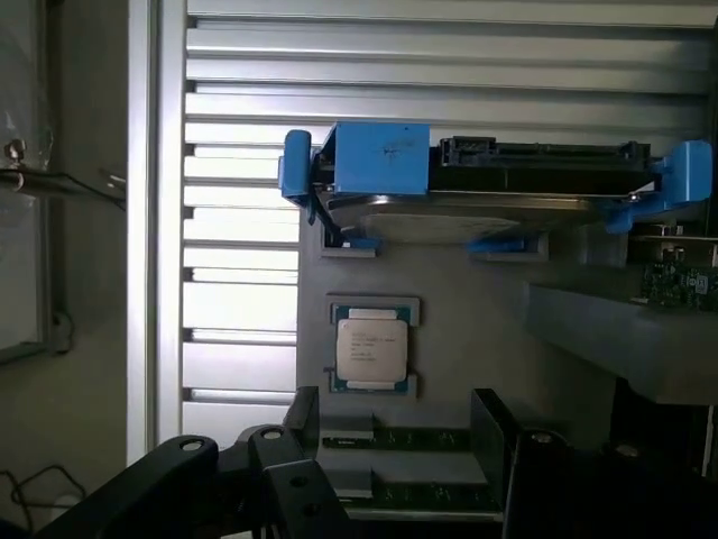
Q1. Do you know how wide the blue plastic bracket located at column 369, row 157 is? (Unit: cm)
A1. 2.6 cm.

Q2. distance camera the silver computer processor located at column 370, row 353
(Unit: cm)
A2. 26.5 cm.

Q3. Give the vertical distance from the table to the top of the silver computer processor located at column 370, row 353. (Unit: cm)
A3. 2.0 cm.

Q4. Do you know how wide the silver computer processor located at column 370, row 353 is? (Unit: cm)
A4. 4.2 cm.

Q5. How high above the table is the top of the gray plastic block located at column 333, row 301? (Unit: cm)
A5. 1.6 cm.

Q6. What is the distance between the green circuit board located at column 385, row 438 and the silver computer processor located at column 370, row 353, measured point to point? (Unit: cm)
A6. 5.2 cm.

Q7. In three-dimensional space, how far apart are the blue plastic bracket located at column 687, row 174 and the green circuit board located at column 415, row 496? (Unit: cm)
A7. 23.3 cm.

